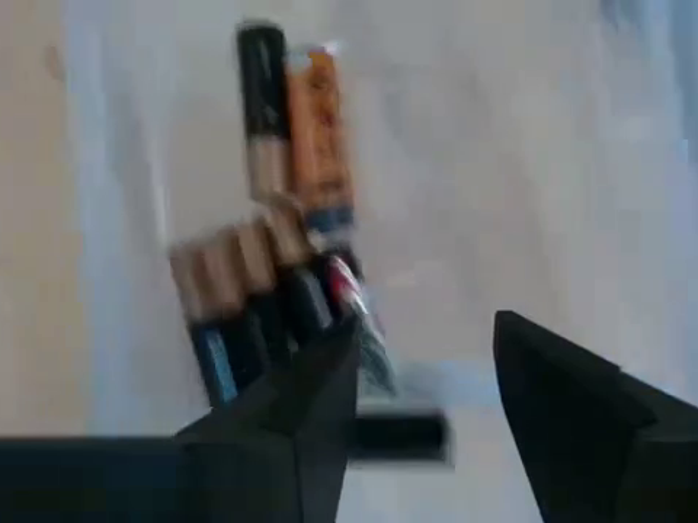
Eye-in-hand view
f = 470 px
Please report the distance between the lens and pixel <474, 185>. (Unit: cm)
~22.5 centimeters
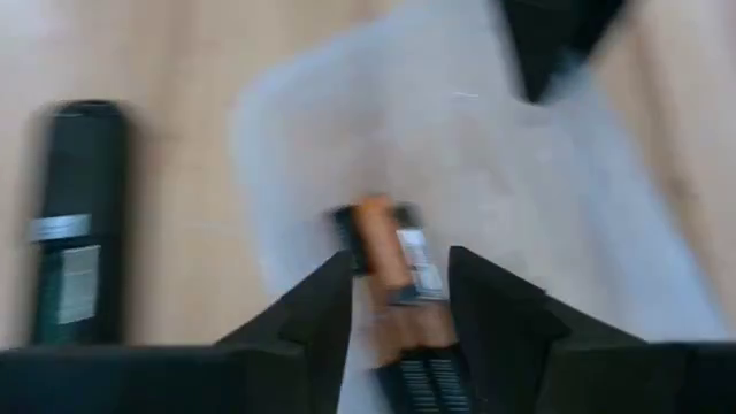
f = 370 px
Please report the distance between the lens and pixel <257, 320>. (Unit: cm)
~6.4 centimeters
